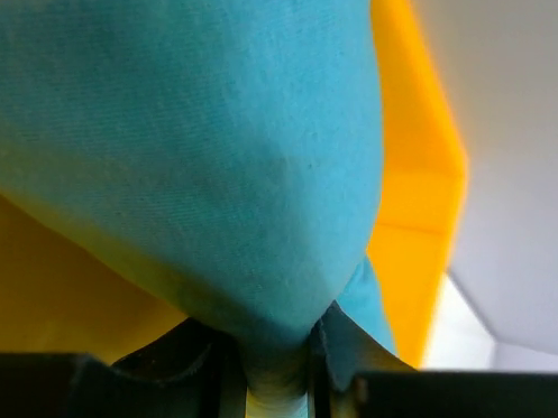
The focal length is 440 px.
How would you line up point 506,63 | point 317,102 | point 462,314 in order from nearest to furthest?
point 317,102, point 506,63, point 462,314

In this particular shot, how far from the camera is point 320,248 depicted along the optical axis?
95 mm

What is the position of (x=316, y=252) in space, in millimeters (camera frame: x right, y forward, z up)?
(8, 94, -9)

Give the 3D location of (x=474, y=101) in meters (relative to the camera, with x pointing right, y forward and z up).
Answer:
(0.104, 0.232, 0.057)

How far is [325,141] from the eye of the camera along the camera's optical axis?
89 millimetres

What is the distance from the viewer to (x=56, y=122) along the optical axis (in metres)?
0.080

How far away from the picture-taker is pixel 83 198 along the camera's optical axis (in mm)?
88

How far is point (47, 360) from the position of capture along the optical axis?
0.034 meters

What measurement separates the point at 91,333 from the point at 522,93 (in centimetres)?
21.2

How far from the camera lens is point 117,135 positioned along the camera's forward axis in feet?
0.261

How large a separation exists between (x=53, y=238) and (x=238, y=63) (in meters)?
0.081

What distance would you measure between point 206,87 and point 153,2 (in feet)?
0.048

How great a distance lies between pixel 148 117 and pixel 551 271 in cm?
43.7

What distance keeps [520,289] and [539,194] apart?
24.5 centimetres

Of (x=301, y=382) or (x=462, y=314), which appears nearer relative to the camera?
(x=301, y=382)

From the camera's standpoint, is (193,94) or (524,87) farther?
(524,87)

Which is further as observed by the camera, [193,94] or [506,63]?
[506,63]

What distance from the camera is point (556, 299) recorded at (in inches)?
18.56

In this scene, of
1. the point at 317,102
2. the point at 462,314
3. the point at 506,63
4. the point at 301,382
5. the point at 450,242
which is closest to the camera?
the point at 317,102

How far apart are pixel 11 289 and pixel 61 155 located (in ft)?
0.177

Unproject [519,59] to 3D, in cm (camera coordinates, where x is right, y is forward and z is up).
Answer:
(10.6, 19.2, 6.6)

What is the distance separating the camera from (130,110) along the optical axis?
7.8 centimetres

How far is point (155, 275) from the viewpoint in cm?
9.5
